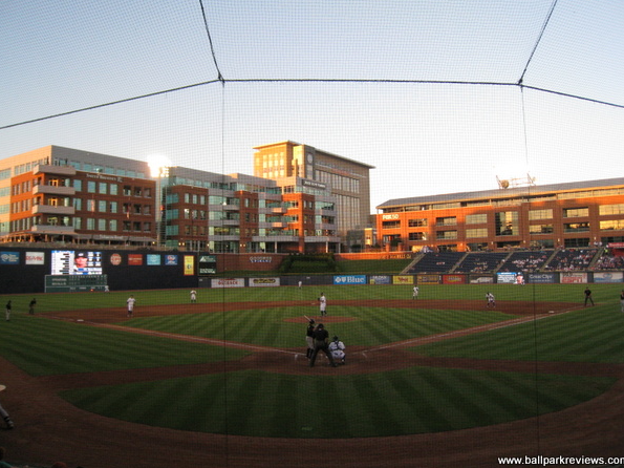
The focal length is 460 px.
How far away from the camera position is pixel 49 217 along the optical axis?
47736mm

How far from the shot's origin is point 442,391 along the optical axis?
34.3ft

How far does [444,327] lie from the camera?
819 inches

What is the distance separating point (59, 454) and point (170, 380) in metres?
4.38

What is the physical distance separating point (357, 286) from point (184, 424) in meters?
44.3

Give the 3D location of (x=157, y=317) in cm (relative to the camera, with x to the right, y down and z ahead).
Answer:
(-880, 476, 2620)

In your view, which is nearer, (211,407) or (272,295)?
(211,407)

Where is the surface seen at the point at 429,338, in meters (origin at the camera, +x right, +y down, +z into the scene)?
(4.61, 4.10, 18.04)

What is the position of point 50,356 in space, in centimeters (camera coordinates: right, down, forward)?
(-854, 400, 1501)

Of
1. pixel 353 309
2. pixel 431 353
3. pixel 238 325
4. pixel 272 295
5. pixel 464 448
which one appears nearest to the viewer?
pixel 464 448

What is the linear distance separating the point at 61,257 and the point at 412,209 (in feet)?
163

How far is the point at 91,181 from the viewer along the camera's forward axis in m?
49.3

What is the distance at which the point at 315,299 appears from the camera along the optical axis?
38723mm

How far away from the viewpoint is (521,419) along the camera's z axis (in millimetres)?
8717

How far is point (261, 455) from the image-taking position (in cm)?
746

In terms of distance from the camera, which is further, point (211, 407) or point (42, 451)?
point (211, 407)

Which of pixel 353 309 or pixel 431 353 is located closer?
pixel 431 353

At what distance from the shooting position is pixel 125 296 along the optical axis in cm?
4111

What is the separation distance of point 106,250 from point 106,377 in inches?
1357

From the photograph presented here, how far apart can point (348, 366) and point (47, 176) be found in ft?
147

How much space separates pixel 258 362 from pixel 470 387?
6.32 meters

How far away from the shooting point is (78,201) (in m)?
48.8

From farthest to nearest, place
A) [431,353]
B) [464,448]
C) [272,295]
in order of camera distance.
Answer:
[272,295] > [431,353] > [464,448]
